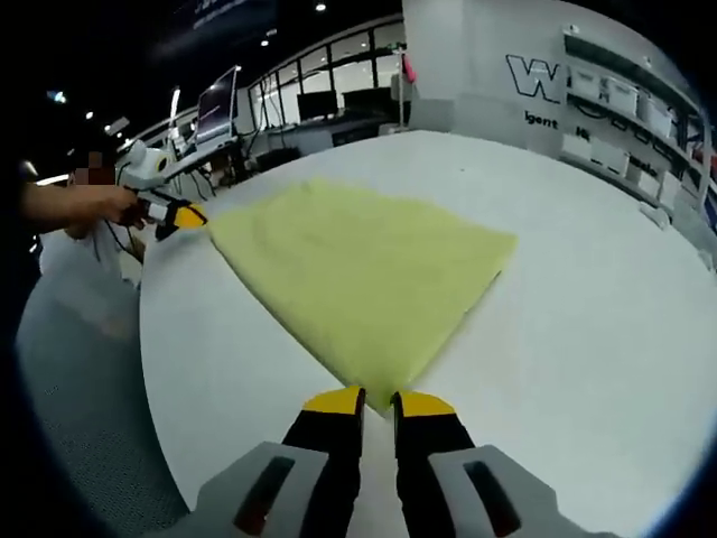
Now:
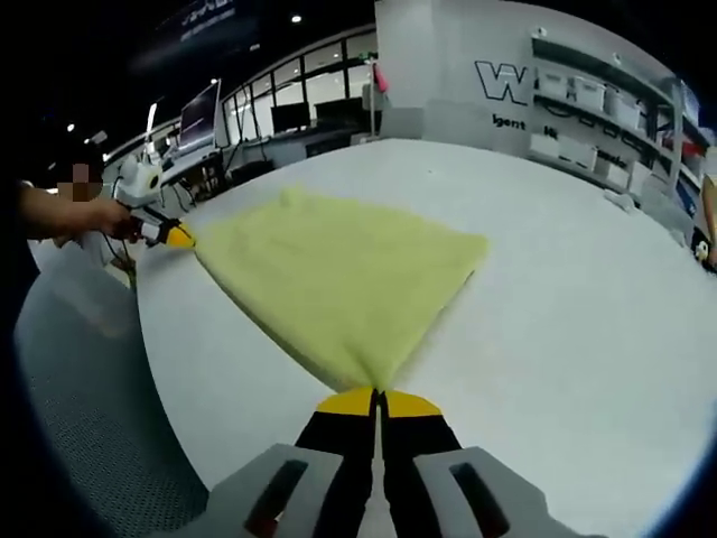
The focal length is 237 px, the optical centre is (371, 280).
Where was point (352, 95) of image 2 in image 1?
[380, 85]
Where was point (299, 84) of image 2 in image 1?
[326, 73]
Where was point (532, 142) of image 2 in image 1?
[564, 143]
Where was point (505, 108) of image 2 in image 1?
[537, 105]
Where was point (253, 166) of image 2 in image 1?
[279, 153]
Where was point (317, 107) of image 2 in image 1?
[345, 95]
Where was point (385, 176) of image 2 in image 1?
[413, 171]
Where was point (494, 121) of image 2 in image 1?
[526, 118]
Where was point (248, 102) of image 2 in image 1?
[274, 89]
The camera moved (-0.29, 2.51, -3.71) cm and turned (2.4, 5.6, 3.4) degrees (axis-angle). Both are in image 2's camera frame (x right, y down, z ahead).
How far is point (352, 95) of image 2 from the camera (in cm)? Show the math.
In image 1: (380, 85)
Lens distortion: too large to triangulate
Depth ≈ 289.7 cm
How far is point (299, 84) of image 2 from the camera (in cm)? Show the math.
In image 1: (326, 73)
Lens distortion: too large to triangulate
Depth ≈ 319.8 cm
